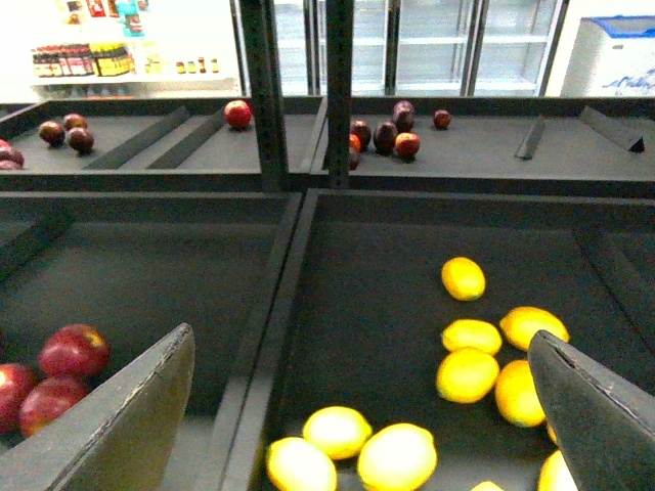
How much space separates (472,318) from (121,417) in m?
0.67

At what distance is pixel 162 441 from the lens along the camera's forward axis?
84mm

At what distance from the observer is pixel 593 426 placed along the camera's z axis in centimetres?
7.9

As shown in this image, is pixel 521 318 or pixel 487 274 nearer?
pixel 521 318

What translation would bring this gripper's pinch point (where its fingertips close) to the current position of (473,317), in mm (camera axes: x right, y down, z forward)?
(233, 89, 573)

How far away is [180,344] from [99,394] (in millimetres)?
20

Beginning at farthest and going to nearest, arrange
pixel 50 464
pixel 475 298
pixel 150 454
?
pixel 475 298 > pixel 150 454 > pixel 50 464

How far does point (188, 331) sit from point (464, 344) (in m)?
0.55

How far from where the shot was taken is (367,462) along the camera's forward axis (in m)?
0.42

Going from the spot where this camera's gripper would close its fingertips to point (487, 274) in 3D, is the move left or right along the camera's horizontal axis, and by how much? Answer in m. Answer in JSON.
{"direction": "right", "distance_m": 0.293}

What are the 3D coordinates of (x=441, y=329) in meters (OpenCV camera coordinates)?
(0.182, 0.128, 0.653)

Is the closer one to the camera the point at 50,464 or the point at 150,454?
the point at 50,464

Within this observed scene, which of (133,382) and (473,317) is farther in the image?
(473,317)

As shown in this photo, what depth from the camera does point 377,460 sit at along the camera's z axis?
42.0cm

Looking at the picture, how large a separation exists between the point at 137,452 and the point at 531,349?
0.09 m

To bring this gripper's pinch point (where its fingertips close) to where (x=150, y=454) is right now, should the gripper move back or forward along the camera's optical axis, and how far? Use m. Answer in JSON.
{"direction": "back", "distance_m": 0.021}

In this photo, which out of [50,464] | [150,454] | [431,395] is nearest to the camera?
[50,464]

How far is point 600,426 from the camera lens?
7.7cm

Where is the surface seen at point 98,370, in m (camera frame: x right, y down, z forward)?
(-0.326, 0.172, 0.576)

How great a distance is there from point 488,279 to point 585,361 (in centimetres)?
71.5

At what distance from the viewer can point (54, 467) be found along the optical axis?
0.191 ft

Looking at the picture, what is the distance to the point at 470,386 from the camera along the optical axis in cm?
51.2

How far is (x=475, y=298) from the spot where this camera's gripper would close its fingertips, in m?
0.65

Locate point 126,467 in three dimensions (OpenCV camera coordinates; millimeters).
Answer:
(-36, 39, 72)

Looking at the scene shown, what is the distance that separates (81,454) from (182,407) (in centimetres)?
3.2

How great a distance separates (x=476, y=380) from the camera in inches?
20.23

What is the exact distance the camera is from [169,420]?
0.281 feet
